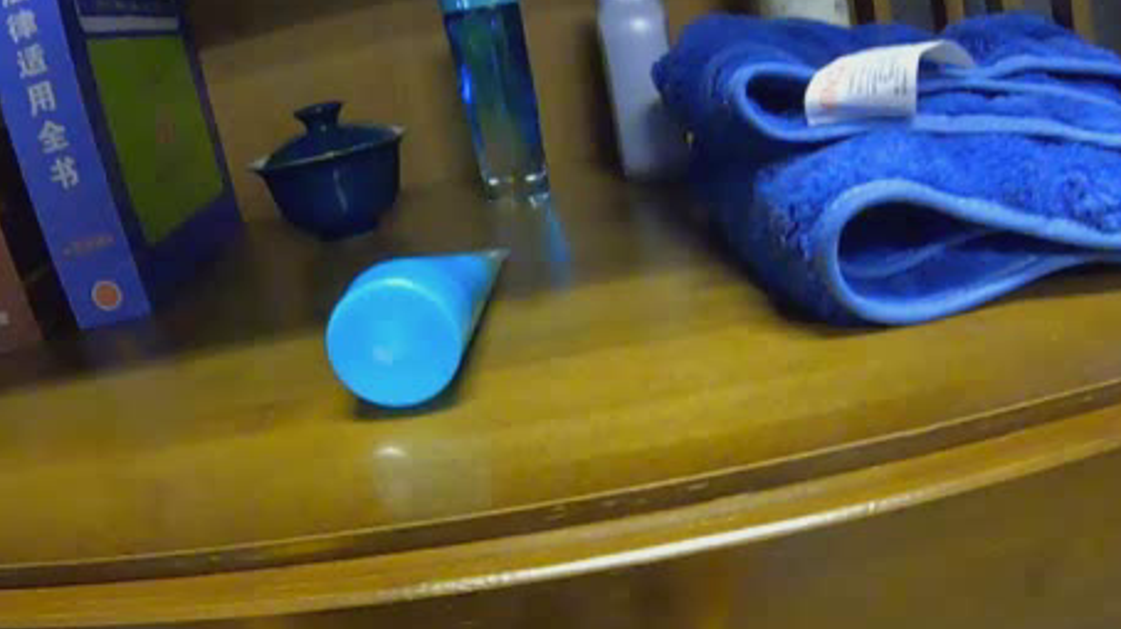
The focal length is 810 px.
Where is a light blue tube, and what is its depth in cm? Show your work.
Pixel: (411, 307)
Edge pixels: (350, 288), (469, 341)
Size in the image = sqrt((469 - 350)^2 + (341 - 288)^2) = 130 px
True size ≈ 3.0 cm
Distance from the camera = focal length * true size / size in the image = 810 * 3.0 / 130 = 18.7 cm
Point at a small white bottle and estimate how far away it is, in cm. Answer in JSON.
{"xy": [630, 18], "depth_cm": 32.7}
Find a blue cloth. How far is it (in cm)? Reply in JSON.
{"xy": [895, 220], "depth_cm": 17.7}
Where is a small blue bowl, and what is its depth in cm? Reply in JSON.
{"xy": [324, 171], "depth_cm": 33.8}
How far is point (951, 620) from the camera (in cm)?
13.8
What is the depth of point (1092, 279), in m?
0.179
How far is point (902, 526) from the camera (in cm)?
12.7
